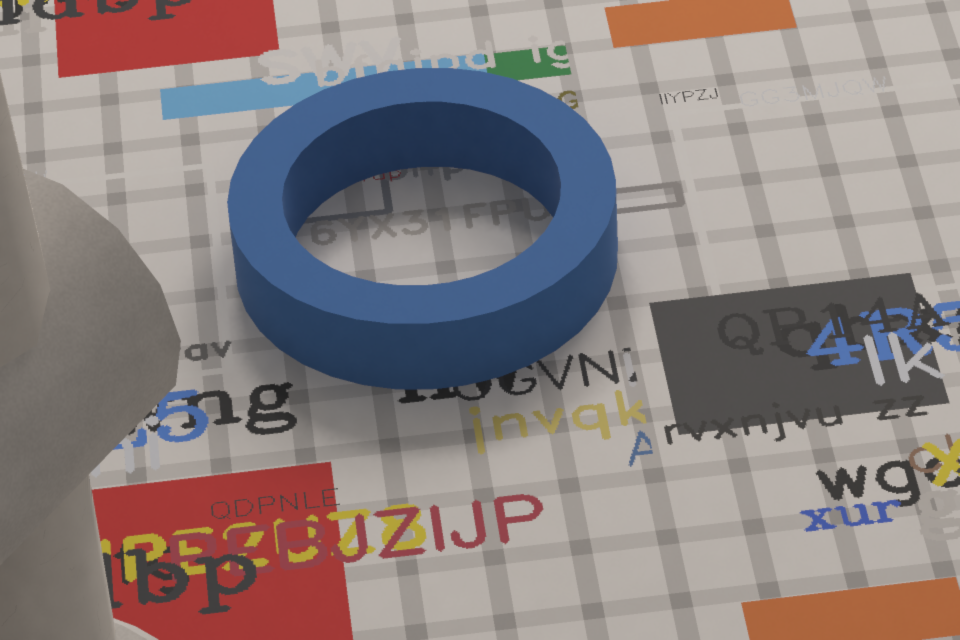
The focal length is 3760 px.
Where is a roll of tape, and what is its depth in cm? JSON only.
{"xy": [430, 317], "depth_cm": 98.5}
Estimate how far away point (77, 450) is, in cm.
78.1
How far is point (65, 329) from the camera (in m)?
0.776
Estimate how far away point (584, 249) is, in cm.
100.2
